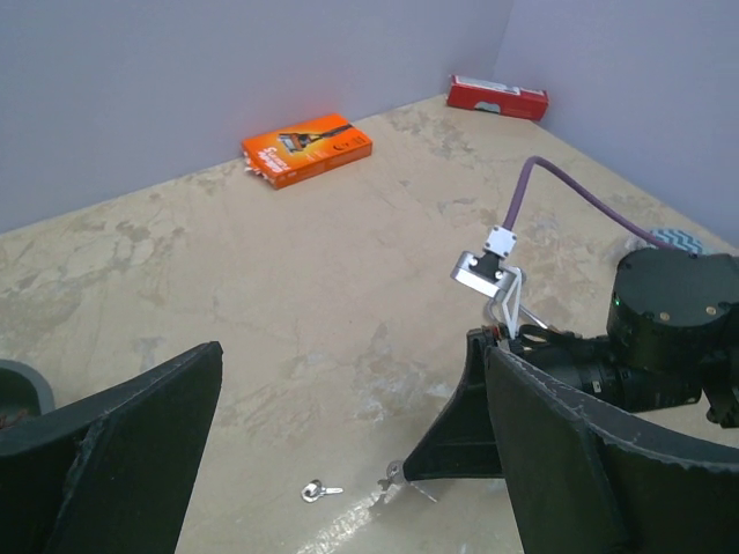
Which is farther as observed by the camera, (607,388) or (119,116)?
(119,116)

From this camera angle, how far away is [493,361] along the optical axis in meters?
0.138

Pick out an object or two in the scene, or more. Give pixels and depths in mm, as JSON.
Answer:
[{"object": "table", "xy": [320, 492], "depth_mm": 386}]

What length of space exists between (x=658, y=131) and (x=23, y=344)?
0.920 meters

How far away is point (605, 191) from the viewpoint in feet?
2.380

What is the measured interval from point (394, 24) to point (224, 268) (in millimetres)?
479

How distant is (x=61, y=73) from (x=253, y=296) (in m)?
0.315

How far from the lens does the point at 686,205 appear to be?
0.737 meters

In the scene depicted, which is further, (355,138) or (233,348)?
(355,138)

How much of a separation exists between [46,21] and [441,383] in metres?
0.542

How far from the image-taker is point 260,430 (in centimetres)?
41.7

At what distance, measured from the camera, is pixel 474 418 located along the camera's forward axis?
0.317 metres

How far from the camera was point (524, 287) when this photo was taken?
56.8 cm

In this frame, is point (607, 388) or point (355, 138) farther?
point (355, 138)

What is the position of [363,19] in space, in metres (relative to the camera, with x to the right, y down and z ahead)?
(-0.009, -0.387, 0.676)

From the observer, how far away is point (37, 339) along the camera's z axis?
458 millimetres

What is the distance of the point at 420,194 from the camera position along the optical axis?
67.2 centimetres

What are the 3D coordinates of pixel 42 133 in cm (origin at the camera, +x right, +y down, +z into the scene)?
(-37.0, -16.2, 51.2)
